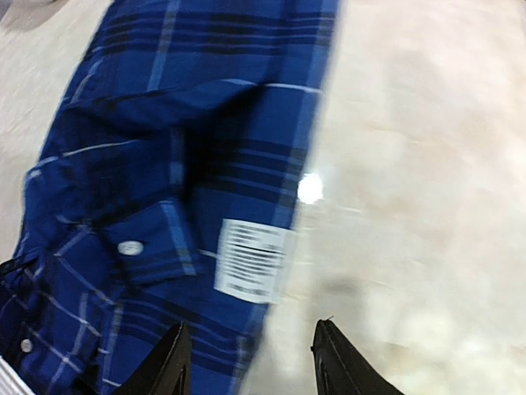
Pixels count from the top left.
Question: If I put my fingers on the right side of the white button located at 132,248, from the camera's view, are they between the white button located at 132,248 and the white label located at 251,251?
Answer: yes

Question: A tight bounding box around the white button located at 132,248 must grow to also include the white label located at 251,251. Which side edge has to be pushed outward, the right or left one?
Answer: right

